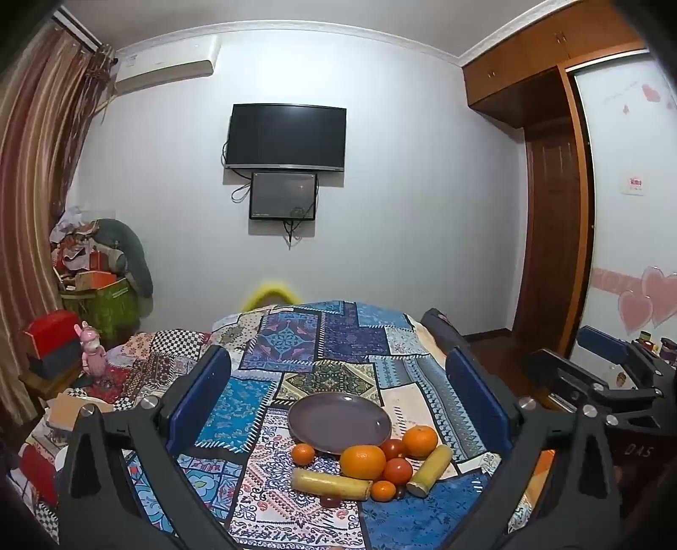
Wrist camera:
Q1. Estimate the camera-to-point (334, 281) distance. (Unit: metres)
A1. 1.70 m

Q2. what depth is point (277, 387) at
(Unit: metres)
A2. 0.56 m

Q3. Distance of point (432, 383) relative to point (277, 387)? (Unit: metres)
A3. 0.36 m

